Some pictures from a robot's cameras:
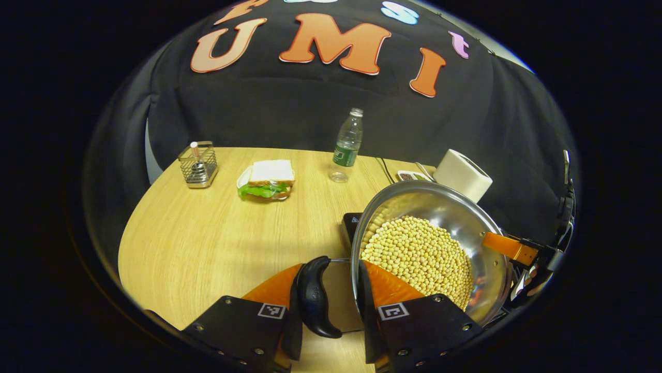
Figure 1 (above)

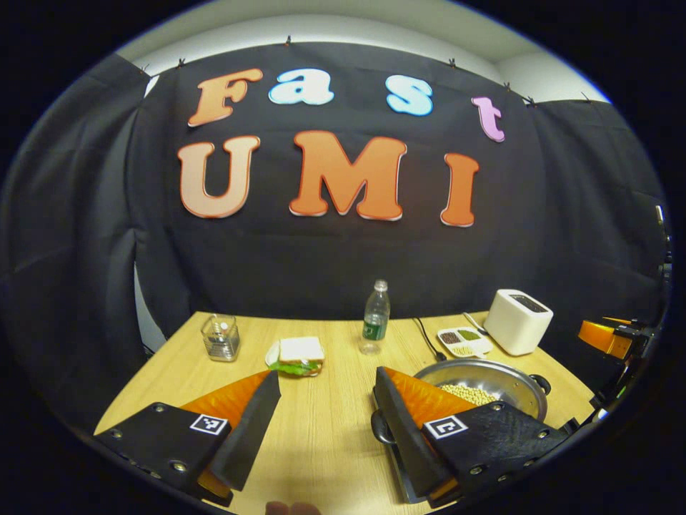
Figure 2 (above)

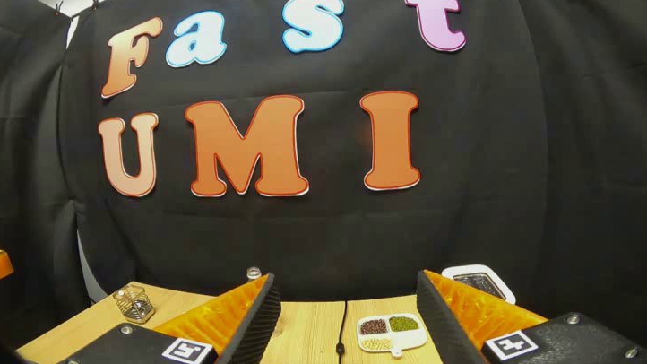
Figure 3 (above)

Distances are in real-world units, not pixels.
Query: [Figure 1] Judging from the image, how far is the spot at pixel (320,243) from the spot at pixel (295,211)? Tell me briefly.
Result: ~0.102 m
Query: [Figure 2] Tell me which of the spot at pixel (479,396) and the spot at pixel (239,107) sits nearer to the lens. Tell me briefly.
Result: The spot at pixel (479,396) is nearer the lens.
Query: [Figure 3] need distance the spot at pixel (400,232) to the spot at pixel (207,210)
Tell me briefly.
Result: roughly 0.565 m
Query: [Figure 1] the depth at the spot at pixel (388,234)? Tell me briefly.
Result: Maybe 0.216 m.
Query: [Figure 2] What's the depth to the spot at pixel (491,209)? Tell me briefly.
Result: Around 0.736 m.
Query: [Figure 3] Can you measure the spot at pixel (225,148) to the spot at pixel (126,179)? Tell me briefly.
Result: Just about 0.407 m.
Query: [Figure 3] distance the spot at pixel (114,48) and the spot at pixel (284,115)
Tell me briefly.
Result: Around 0.806 m, point to point.
